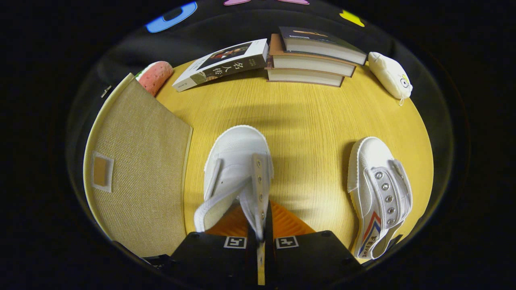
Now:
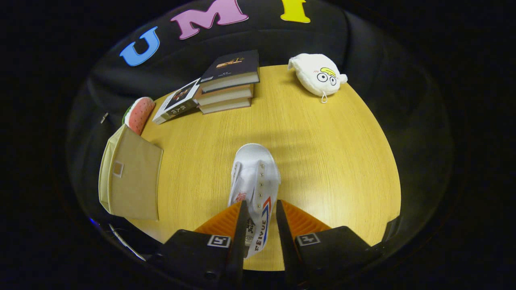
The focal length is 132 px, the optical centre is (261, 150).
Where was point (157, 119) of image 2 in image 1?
[182, 82]
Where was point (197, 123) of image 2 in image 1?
[261, 92]
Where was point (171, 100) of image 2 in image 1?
[209, 59]
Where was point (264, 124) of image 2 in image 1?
[366, 114]
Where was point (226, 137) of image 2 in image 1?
[323, 121]
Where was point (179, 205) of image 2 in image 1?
hidden
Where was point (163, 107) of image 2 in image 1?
[192, 68]
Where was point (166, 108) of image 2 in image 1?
[200, 67]
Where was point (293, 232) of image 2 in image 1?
on the gripper
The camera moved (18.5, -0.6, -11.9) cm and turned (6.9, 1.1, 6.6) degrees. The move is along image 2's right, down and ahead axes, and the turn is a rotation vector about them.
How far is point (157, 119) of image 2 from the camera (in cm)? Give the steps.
Match in image 1: (182, 82)
Lens distortion: too large to triangulate
Depth by eye ≈ 39.9 cm
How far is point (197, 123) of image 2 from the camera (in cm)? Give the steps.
Match in image 1: (261, 92)
Lens distortion: too large to triangulate
Depth by eye ≈ 38.0 cm
